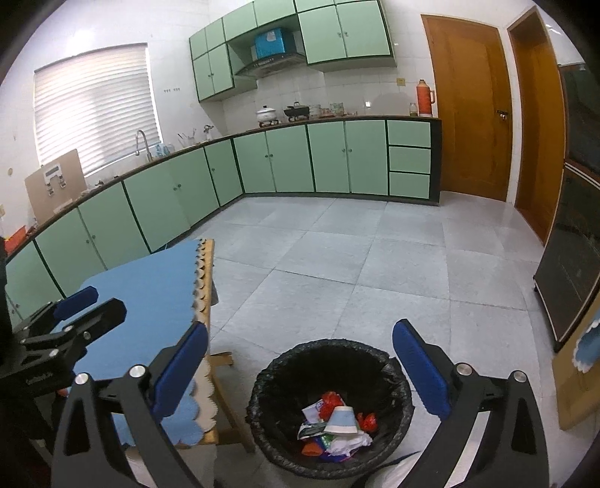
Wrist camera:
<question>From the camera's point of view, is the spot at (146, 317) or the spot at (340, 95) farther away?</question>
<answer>the spot at (340, 95)</answer>
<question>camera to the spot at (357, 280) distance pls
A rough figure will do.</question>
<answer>1.2m</answer>
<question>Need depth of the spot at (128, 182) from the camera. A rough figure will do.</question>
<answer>1.4m</answer>
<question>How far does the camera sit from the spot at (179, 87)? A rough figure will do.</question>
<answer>2.0m</answer>
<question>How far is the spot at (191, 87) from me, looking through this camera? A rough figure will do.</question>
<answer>2.1m</answer>
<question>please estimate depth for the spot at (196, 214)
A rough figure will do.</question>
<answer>2.1m</answer>
